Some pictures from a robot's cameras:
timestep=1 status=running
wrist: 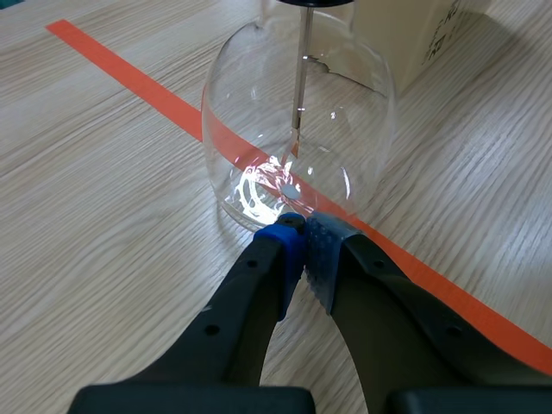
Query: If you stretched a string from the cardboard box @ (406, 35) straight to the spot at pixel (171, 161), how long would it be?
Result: Straight line: 6.9 inches.
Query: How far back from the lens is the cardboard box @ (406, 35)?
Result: Somewhere near 8.8 inches.
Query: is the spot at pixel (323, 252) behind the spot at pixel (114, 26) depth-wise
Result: no
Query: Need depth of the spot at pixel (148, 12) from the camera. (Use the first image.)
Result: The spot at pixel (148, 12) sits about 12.8 inches away.
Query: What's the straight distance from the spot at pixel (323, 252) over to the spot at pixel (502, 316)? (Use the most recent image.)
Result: I'd say 4.6 inches.
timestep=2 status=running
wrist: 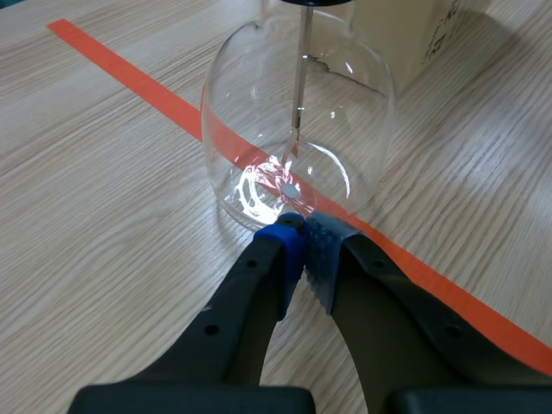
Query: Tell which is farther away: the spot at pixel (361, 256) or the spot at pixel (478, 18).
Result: The farther one is the spot at pixel (478, 18).
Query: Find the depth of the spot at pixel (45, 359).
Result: About 6.1 inches.
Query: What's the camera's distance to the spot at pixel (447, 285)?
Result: I'd say 6.9 inches.
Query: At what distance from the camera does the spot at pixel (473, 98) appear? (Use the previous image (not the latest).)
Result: About 10.2 inches from the camera.
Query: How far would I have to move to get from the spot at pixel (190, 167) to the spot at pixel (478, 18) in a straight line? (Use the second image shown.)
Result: About 12.4 inches apart.
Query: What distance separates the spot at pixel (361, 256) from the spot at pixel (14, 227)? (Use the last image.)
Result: Roughly 7.9 inches in a straight line.
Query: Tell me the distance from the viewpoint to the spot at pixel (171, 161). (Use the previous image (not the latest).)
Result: Maybe 8.7 inches.
